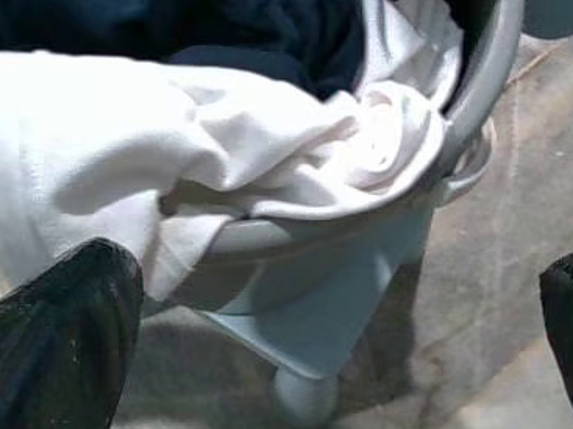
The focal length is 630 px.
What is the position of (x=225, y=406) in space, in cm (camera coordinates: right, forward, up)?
(-8.0, 82.2, -25.4)

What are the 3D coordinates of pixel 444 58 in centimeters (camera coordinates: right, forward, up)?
(8.4, 33.4, 8.3)

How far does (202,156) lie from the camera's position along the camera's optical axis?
0.26 m

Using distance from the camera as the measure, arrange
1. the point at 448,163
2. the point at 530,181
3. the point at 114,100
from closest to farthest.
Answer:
the point at 114,100
the point at 448,163
the point at 530,181

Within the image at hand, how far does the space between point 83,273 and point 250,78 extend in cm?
20.6

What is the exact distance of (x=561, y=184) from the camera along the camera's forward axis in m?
0.95

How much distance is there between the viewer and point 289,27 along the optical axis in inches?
12.40

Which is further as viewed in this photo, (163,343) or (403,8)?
(163,343)

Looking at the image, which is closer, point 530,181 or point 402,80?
point 402,80

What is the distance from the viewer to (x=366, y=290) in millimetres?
594

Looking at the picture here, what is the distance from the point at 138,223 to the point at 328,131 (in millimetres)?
90

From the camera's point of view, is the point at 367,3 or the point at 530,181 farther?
the point at 530,181

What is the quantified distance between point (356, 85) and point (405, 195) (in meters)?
0.07

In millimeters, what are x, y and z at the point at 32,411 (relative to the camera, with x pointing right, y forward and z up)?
(-26, 63, -20)

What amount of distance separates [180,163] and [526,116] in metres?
0.86

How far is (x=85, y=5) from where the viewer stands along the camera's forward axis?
0.967 feet

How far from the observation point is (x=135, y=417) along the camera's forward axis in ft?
2.67

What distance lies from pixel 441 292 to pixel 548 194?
23.5 cm

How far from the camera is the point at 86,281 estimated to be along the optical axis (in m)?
0.08

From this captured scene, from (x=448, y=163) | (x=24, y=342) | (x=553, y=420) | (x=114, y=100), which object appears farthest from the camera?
(x=553, y=420)

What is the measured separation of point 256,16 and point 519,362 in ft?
2.29

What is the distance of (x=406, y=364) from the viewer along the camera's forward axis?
84.7cm

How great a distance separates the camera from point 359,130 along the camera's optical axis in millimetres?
281
